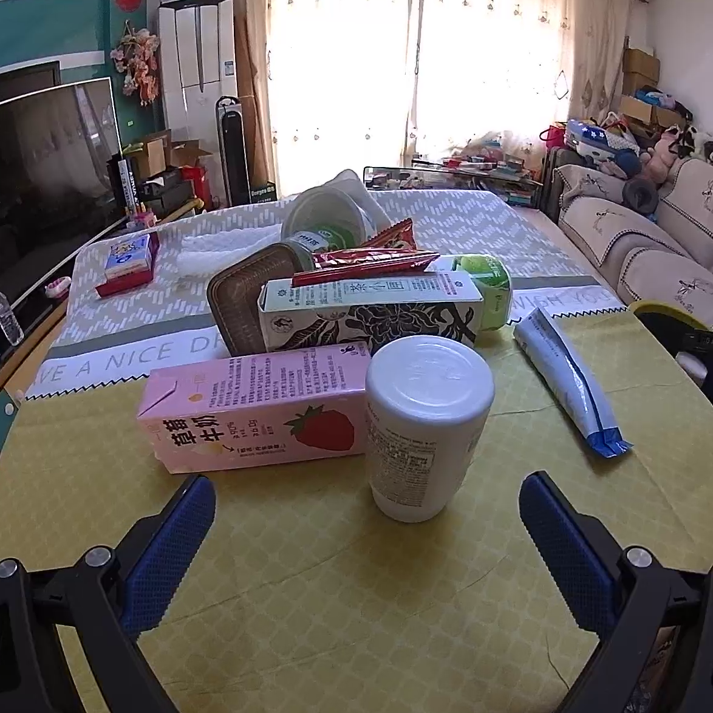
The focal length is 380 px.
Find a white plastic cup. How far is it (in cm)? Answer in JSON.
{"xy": [427, 387], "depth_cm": 12.7}
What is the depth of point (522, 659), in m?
0.117
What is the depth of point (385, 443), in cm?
13.1
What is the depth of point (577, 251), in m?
1.673
